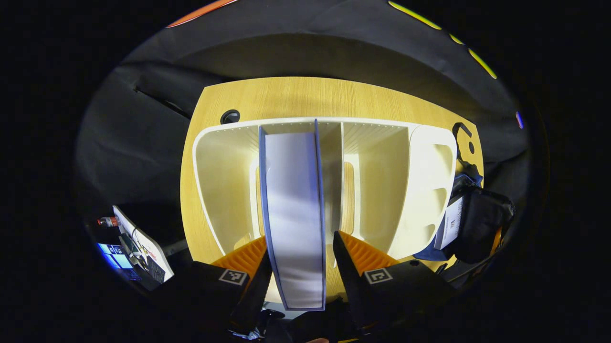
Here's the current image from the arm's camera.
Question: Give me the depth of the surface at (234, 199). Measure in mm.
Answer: The camera is 229 mm from the surface at (234, 199).

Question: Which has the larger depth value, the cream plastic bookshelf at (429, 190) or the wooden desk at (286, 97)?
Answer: Probably the wooden desk.

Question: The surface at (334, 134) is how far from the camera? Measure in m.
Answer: It's about 0.154 m away.

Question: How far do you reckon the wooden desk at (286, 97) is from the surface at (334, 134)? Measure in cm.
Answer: Best guess: 24.0 cm.

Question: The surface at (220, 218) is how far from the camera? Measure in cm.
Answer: Around 17.6 cm.

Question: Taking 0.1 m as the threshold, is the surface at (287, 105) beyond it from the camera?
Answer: Yes

